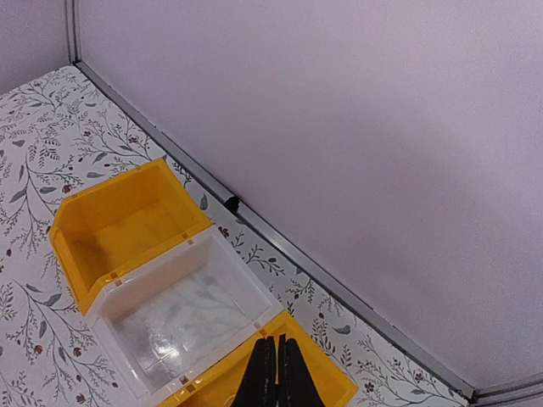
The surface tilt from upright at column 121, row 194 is 1°.
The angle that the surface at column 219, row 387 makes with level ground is 0°.
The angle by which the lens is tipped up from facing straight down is 40°.
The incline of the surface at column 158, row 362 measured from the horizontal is 1°.
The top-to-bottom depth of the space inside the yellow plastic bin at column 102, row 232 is 8 centimeters.
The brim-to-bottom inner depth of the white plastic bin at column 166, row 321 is 8 centimeters.
